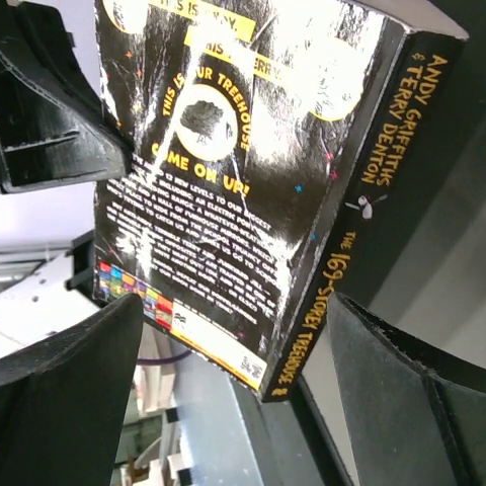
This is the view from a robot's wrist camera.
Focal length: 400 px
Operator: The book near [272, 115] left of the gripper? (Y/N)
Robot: N
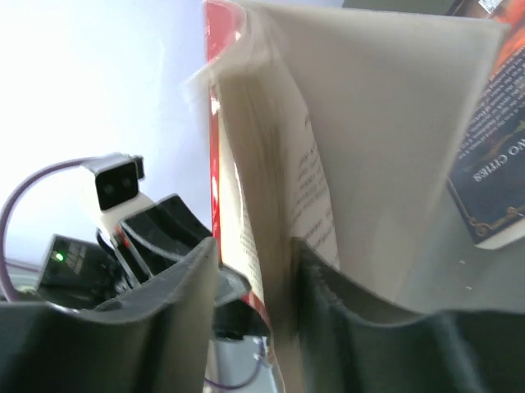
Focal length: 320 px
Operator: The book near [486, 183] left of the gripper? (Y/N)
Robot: N
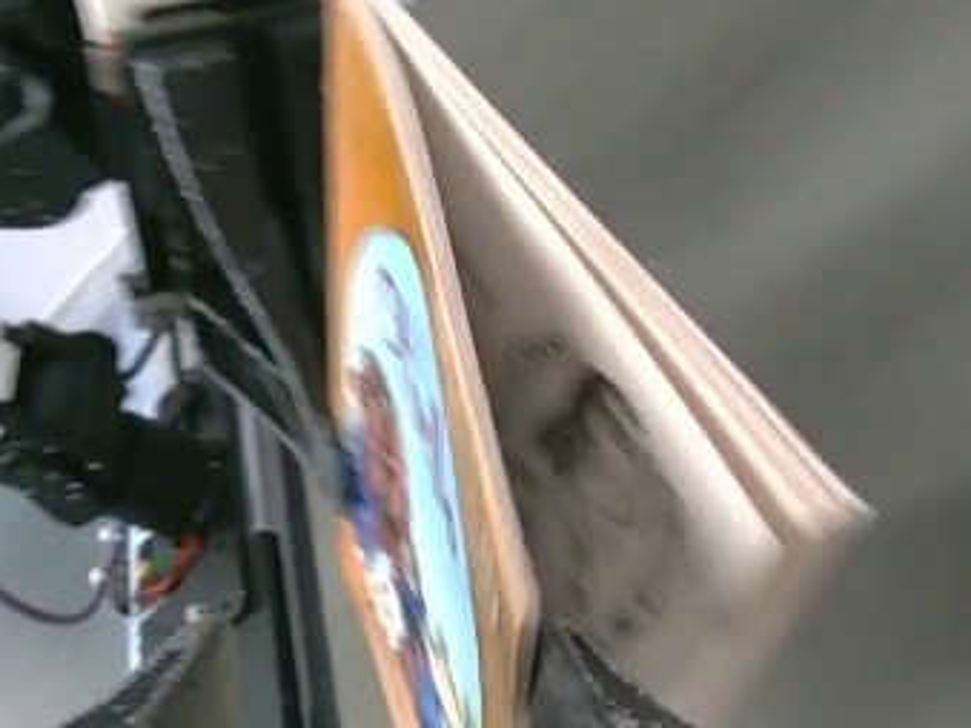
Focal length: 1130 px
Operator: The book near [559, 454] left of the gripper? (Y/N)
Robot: N
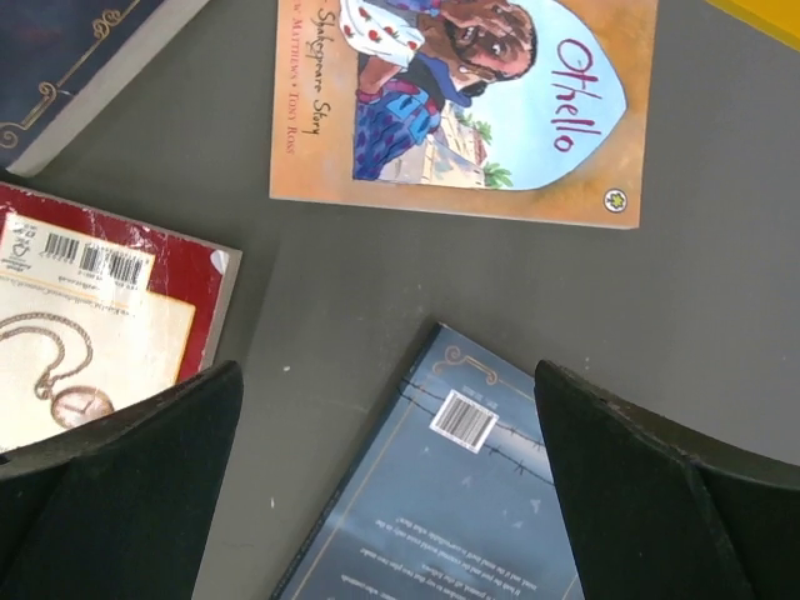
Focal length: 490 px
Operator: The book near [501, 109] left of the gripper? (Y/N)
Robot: N
